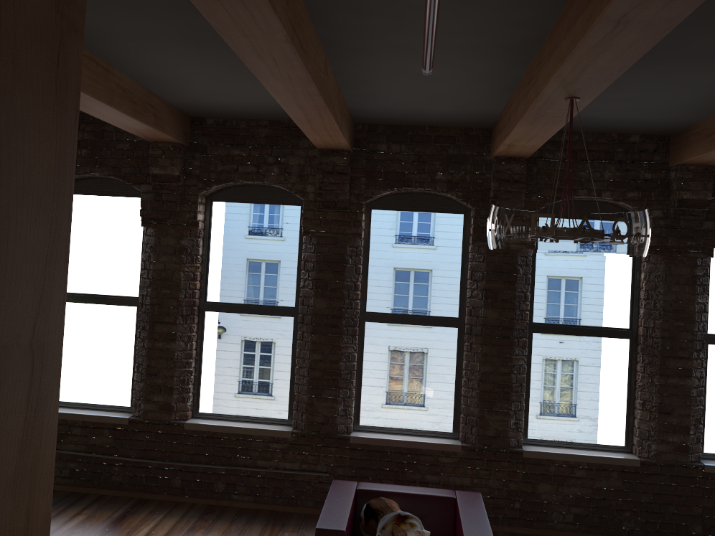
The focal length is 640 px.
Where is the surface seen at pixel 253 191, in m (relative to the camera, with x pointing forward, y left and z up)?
(5.76, 0.95, 0.69)

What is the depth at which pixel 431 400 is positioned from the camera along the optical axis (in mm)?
5657

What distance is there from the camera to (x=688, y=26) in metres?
2.91

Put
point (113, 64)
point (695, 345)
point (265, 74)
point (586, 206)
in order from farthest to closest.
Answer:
point (695, 345)
point (113, 64)
point (265, 74)
point (586, 206)

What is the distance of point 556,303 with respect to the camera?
5578 millimetres

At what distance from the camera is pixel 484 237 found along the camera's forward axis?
543 centimetres

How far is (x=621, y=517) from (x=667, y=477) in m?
0.51

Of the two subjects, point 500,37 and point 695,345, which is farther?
point 695,345

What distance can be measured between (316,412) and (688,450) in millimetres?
3104

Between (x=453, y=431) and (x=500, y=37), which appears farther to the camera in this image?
(x=453, y=431)

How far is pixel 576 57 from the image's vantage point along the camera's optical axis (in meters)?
2.65

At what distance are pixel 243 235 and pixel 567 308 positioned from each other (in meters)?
2.96

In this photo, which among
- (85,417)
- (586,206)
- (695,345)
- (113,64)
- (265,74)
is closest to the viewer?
(586,206)

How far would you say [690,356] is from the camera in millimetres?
5302

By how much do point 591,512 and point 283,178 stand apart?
12.6 ft

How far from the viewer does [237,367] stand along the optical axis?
19.1ft

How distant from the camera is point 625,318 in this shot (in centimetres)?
553

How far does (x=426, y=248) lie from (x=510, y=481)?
2.09 metres

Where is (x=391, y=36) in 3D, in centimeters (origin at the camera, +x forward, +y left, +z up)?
(326, -18, 121)

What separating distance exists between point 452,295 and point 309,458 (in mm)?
1890

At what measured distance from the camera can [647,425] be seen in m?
5.37

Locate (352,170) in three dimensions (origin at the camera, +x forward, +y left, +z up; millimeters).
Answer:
(5478, 40, 846)

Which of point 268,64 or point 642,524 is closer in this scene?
point 268,64
